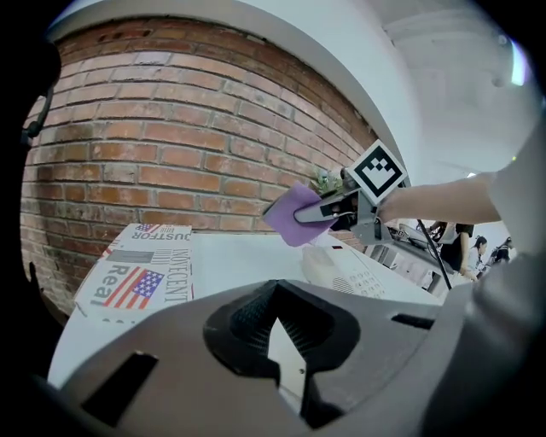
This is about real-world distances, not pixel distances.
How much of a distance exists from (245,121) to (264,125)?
6.1 centimetres

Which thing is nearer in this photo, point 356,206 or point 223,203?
point 356,206

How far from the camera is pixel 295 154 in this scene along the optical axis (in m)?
0.439

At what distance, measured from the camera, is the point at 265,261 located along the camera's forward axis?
318 mm

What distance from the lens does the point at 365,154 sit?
142mm

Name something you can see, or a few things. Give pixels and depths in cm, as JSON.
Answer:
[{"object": "cloth", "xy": [288, 215], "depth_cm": 26.4}, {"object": "phone", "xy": [350, 274], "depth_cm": 23.1}]

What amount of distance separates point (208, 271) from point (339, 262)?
27.9 cm

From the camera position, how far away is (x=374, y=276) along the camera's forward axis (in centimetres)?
24.0

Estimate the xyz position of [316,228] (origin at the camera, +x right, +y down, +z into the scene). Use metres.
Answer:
(0.085, 0.021, 0.248)

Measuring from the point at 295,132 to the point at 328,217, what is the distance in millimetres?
365

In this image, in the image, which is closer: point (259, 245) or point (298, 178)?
point (259, 245)

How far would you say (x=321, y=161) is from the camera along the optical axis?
1.663ft

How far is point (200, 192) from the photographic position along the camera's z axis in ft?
1.097

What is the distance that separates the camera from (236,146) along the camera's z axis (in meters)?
0.341

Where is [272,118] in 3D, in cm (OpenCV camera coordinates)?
(-0.5, -32.4, 35.8)

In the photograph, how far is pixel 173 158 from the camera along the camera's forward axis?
0.272m

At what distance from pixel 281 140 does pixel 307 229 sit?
1.056ft

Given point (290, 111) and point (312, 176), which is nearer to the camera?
point (290, 111)
